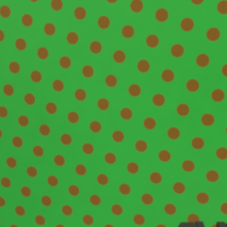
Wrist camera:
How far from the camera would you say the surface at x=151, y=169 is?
I'd say 16.5 centimetres.
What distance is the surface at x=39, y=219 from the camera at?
Close to 18.1 centimetres.
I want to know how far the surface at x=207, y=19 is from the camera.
The depth is 14.9 centimetres.
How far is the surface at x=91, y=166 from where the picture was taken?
I'd say 17.1 centimetres.
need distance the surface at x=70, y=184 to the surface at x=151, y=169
About 3.2 centimetres, straight-line.
